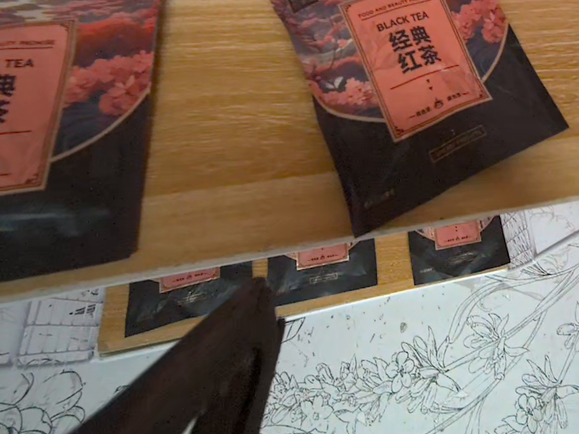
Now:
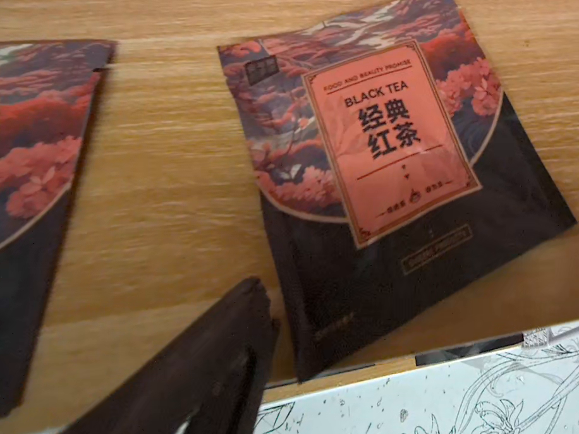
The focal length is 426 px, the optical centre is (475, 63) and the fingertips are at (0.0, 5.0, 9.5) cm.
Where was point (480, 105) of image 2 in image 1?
[488, 34]
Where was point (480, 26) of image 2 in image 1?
out of view
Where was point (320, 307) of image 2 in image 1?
[366, 185]
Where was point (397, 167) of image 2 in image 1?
[423, 80]
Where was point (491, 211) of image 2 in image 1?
[500, 117]
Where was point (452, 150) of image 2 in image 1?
[467, 69]
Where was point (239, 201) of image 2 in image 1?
[292, 106]
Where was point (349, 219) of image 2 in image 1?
[386, 119]
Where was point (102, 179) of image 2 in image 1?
[173, 86]
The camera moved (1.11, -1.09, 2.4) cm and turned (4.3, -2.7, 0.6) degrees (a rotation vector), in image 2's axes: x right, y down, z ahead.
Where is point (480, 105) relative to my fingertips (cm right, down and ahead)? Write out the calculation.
In image 1: (488, 34)
Lens distortion: small, but non-square pixels can throw off triangulation
Depth ~ 13.5 cm
Right of the camera = (x - centre x) * depth / focal length = (480 - 475) * 13.5 / 426 = 0.2 cm
Down from the camera = (y - centre y) * depth / focal length = (105 - 63) * 13.5 / 426 = 1.3 cm
From the fingertips = (right, down, depth) - fingertips = (0.2, 1.3, 13.5) - (0.0, 5.0, 9.5) = (0.2, -3.7, 4.0) cm
Between the fingers? no
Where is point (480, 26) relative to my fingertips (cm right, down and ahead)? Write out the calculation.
In image 1: out of view, so can't triangulate
Depth ~ 15.6 cm
Right of the camera ~ 0.2 cm
Down from the camera ~ -1.2 cm
From the fingertips = (right, down, depth) - fingertips = (0.2, -1.2, 15.6) - (0.0, 5.0, 9.5) = (0.2, -6.2, 6.1) cm
Between the fingers? no
